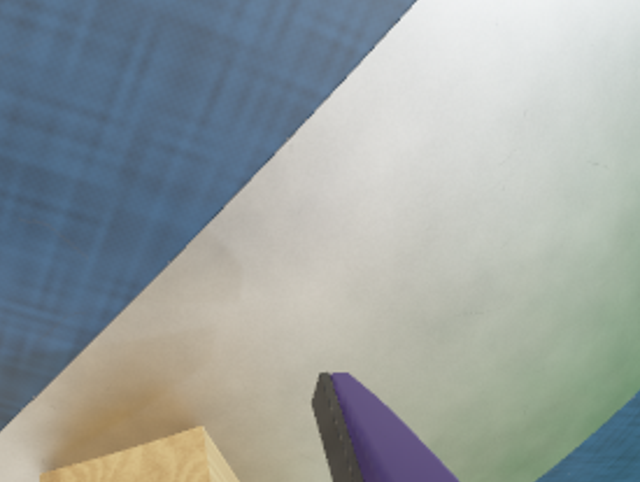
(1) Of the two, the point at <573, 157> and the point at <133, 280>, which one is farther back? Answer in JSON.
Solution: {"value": "point at <573, 157>"}
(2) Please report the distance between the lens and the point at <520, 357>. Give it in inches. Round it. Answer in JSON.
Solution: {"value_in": 8}
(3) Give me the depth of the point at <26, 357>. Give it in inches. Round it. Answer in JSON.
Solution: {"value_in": 5}
